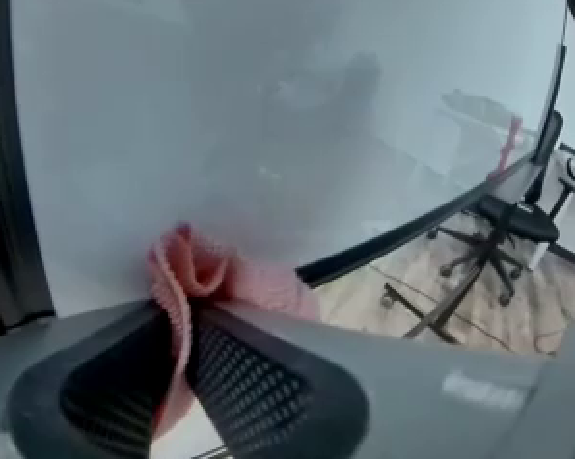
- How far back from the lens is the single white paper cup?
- no single white paper cup visible
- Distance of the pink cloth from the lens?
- roughly 10.8 cm
